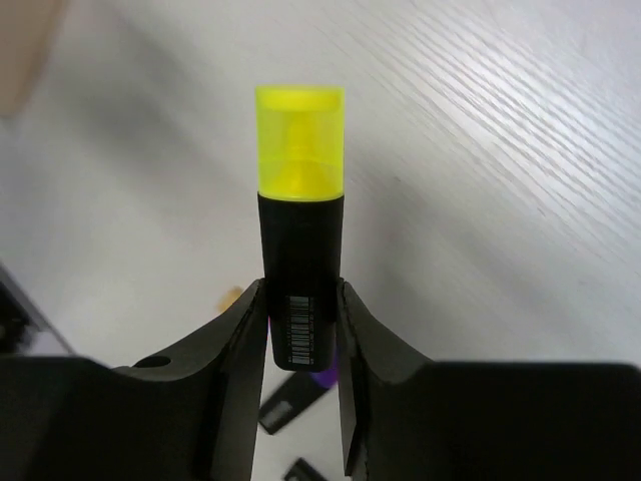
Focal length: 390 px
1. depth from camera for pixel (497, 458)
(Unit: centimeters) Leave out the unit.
2.9
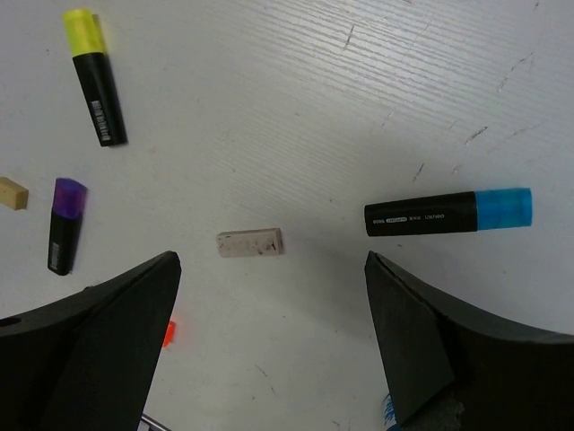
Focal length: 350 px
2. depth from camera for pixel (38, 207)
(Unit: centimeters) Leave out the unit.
35.9
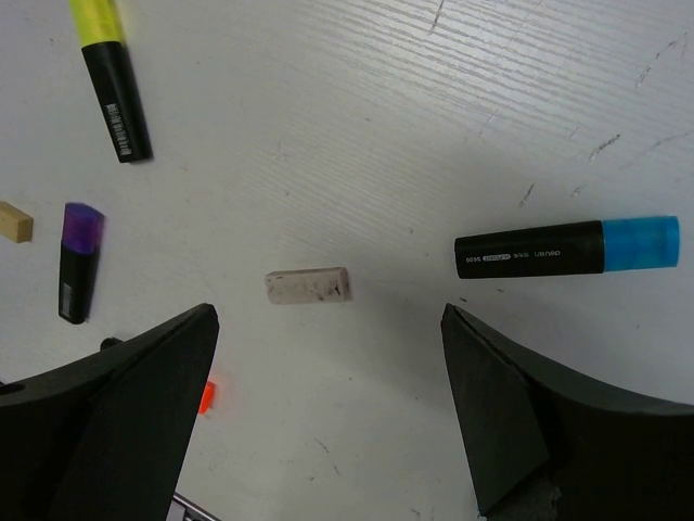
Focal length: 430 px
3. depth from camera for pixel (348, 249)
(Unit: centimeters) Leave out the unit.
26.7
